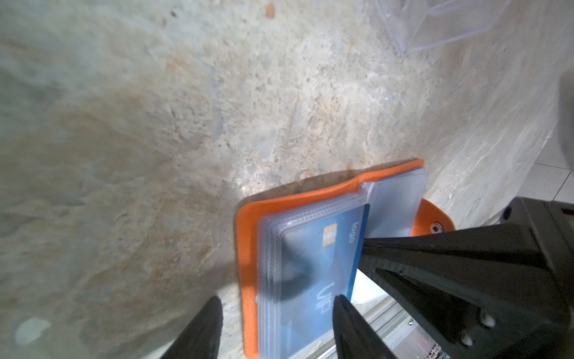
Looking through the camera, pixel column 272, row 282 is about 10 cm away.
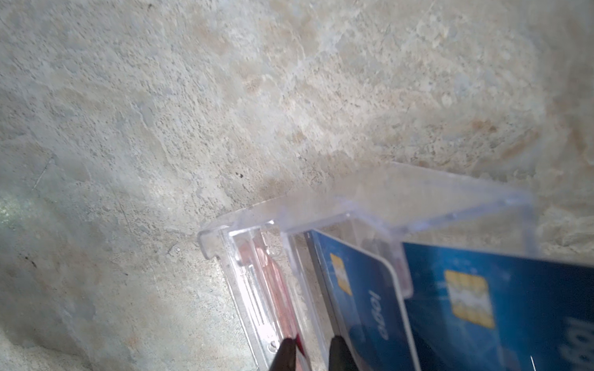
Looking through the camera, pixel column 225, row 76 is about 14 cm away.
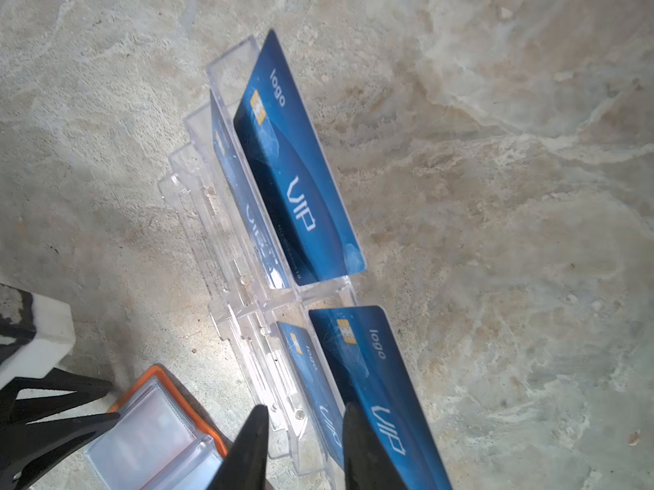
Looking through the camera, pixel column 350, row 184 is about 21 cm away.
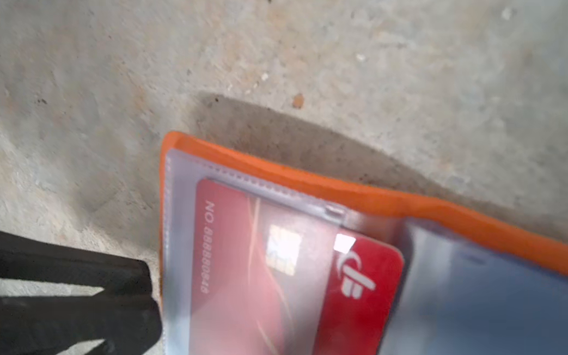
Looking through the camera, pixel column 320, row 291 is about 9 cm away.
